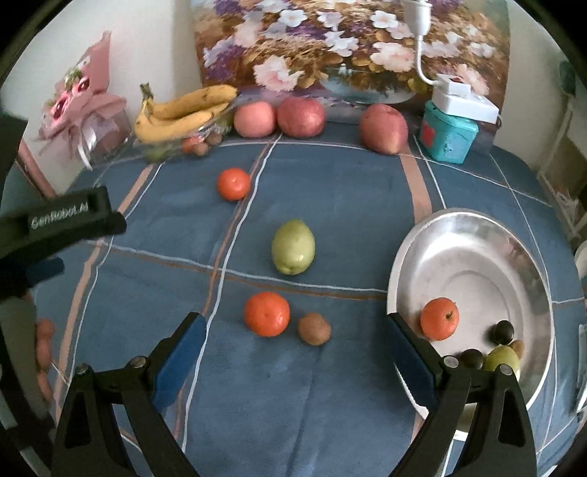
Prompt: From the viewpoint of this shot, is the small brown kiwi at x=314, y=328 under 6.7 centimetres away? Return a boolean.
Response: False

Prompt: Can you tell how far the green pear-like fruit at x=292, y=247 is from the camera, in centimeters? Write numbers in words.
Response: Eighteen centimetres

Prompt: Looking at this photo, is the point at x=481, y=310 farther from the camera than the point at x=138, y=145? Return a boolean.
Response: False

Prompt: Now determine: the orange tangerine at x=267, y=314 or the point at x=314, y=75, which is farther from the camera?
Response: The point at x=314, y=75

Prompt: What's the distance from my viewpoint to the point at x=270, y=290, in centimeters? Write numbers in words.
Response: Twenty centimetres

